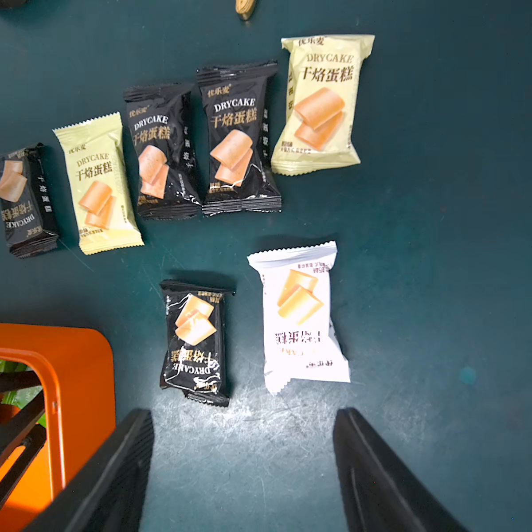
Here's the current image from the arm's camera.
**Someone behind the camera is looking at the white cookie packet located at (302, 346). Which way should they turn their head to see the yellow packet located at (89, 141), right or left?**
left

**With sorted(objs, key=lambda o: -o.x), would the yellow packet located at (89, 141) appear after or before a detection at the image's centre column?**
after

